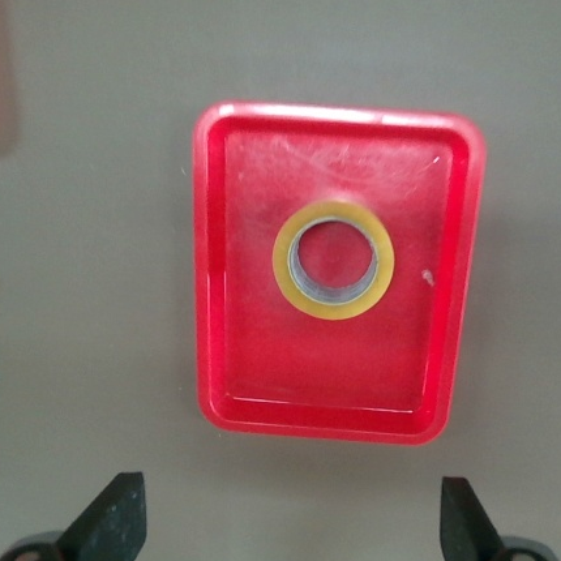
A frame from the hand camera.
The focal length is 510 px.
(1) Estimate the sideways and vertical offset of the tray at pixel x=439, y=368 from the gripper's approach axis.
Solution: Right: 12.6 centimetres, down: 4.8 centimetres.
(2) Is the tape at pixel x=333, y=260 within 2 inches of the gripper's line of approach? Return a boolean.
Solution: False
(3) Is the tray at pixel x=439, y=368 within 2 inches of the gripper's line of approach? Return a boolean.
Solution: False
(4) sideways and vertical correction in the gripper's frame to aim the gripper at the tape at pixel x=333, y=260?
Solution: Right: 1.7 centimetres, up: 6.4 centimetres.
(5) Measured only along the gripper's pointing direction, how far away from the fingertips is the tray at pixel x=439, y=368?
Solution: 35.4 centimetres.
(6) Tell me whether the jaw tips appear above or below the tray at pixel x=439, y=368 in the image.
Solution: Below.
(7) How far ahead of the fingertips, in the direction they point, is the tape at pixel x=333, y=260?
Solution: 36.2 centimetres.
